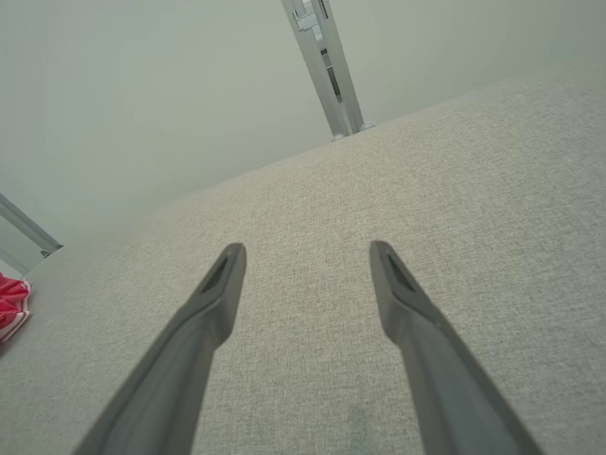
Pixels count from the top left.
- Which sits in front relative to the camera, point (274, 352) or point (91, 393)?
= point (274, 352)
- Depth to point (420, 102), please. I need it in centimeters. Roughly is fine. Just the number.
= 68
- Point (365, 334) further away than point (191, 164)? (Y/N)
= N
